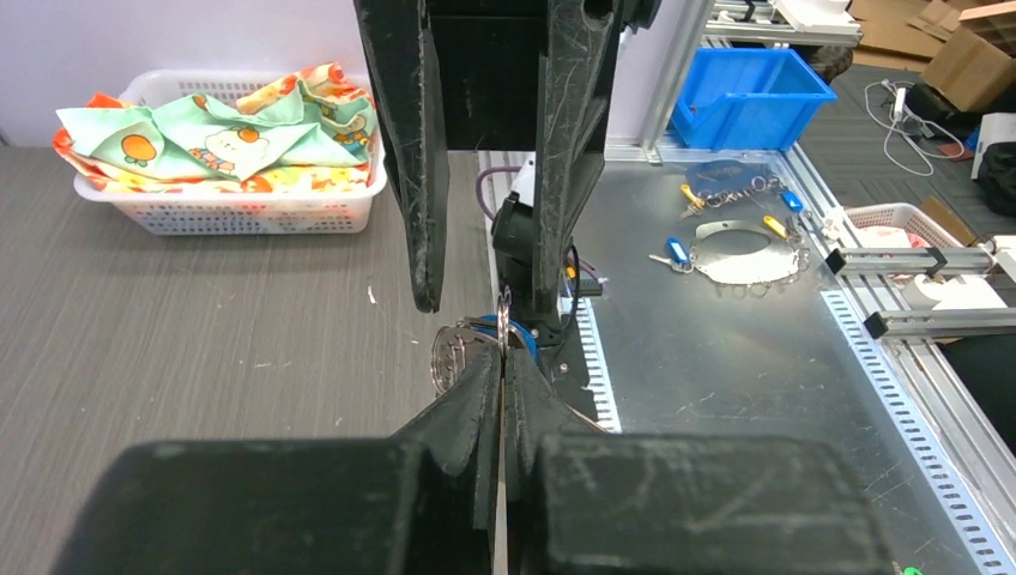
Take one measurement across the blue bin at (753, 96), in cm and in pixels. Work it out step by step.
Physical span ≈ 18.1 cm
Edge pixels: (753, 49), (753, 149)
Span in the image = 149 - 49 = 100 px
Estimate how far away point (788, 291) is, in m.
0.718
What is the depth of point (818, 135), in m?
2.446
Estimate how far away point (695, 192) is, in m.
0.828
